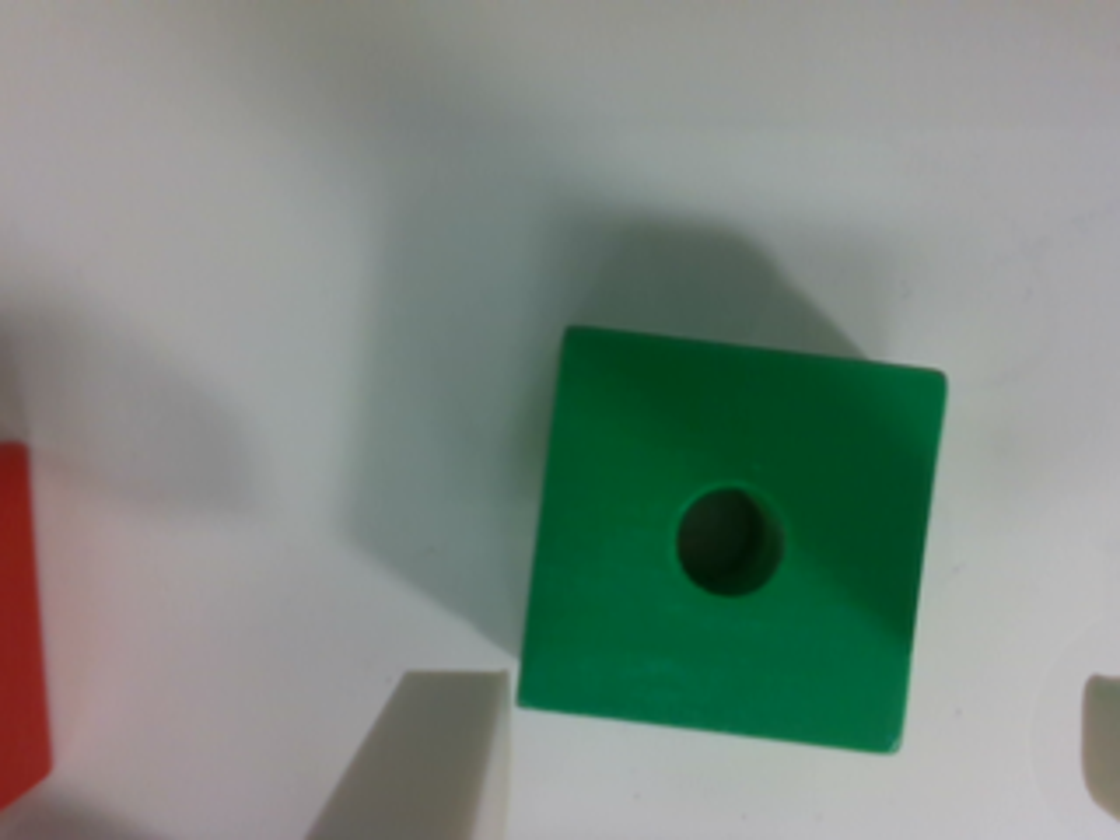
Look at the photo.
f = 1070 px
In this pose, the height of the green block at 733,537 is 3.2 cm.
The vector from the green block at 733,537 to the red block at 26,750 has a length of 12.7 cm.
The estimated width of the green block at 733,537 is 5.9 cm.
